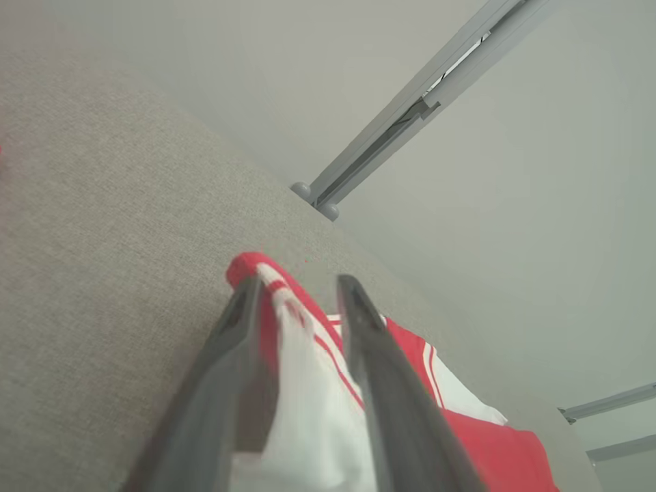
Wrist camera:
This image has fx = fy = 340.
Between the surface at [613, 61] and the surface at [78, 83], the one lying at greater depth is the surface at [613, 61].
Seen from the camera, of the surface at [639, 20] and the surface at [124, 76] the further one is the surface at [639, 20].
The depth of the surface at [147, 31] is 50 cm.
